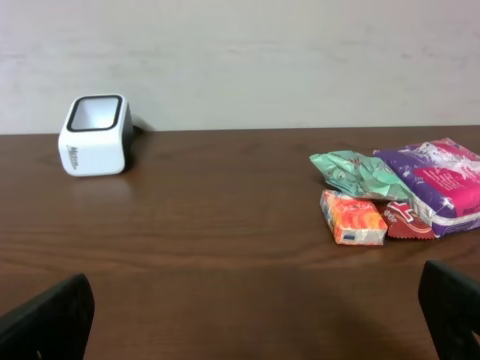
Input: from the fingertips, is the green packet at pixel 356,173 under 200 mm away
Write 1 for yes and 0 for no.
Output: 0
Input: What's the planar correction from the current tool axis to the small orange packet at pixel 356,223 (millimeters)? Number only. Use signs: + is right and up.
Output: 111, -111
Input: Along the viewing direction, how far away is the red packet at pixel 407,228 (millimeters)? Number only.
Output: 338
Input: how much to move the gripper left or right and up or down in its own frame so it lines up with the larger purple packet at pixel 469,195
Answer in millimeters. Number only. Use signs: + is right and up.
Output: 227, -82
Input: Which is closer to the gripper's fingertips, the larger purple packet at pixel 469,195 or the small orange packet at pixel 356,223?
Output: small orange packet
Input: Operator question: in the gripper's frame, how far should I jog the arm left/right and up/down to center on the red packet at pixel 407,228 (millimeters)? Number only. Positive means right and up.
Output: 165, -116
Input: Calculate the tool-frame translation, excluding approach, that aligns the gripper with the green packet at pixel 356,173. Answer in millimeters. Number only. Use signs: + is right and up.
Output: 124, -80
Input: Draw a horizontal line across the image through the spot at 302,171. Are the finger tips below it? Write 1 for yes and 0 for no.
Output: 1
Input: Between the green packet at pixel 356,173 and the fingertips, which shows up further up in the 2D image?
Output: the green packet at pixel 356,173
